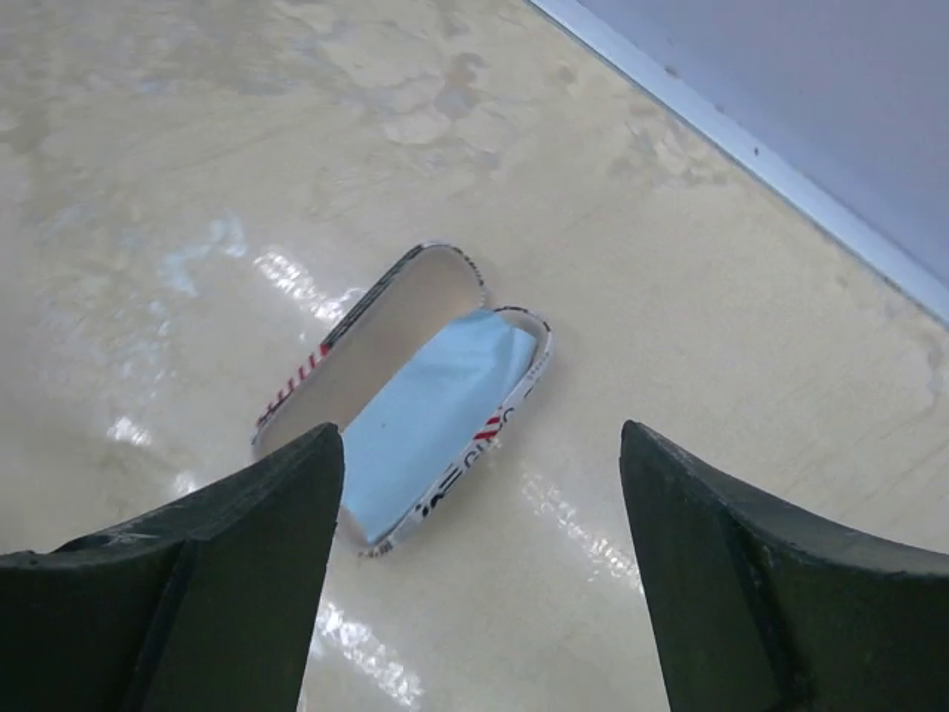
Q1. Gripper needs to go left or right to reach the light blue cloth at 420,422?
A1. I'm going with left.

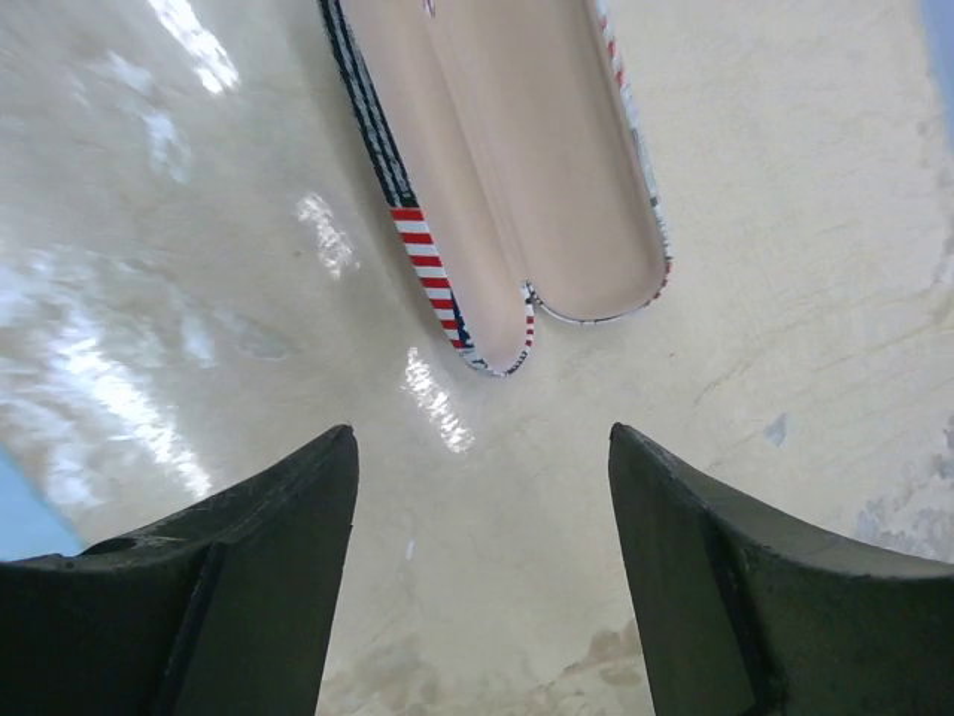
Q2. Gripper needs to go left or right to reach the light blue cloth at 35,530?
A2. I'm going with left.

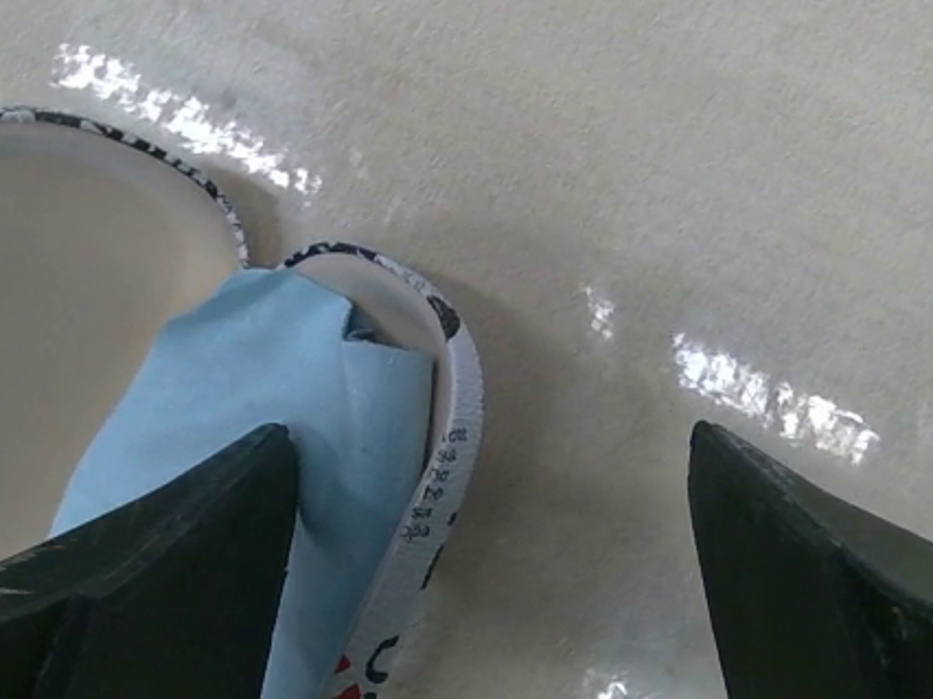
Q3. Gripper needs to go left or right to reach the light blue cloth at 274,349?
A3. I'm going with left.

